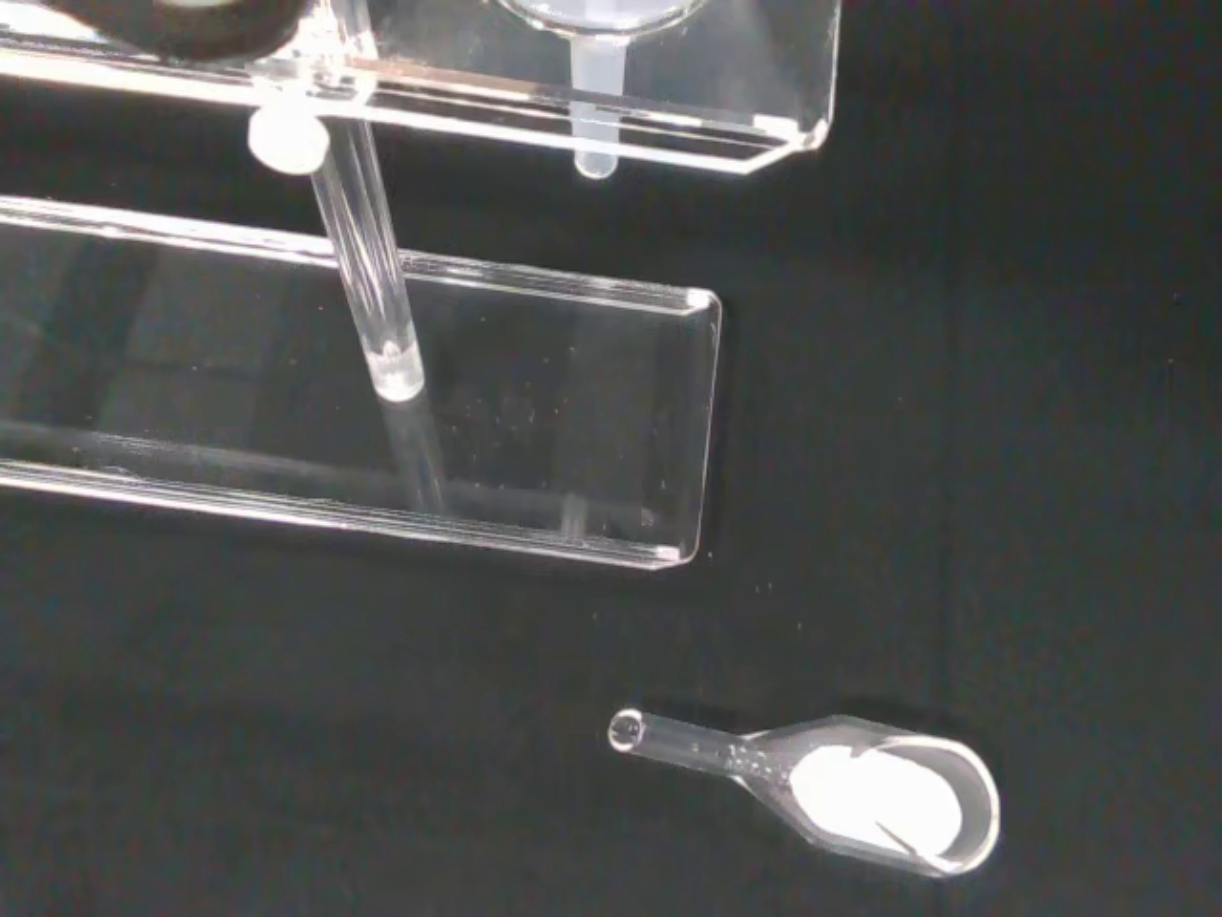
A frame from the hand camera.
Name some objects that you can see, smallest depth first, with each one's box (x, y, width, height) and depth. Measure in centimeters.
clear glass weighing funnel: [0, 0, 840, 178]; 18.8 cm
clear glass weighing funnel: [609, 709, 392, 168]; 31.9 cm
white powder: [790, 745, 172, 111]; 31.9 cm
clear acrylic rack: [0, 0, 840, 569]; 37.2 cm

